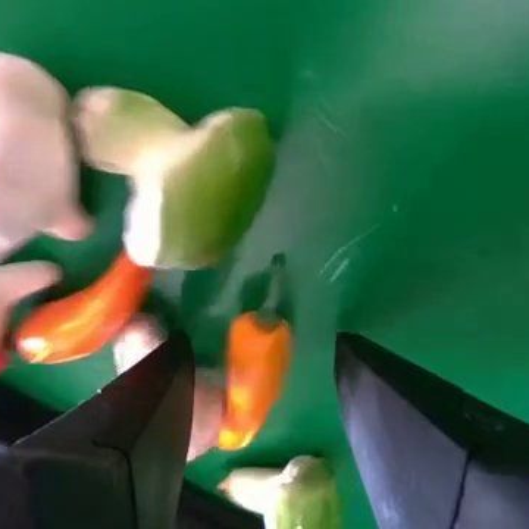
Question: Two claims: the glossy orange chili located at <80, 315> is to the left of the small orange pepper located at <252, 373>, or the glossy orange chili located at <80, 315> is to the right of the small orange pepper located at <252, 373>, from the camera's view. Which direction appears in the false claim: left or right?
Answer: right

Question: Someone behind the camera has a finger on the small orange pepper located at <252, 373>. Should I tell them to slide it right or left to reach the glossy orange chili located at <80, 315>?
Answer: left

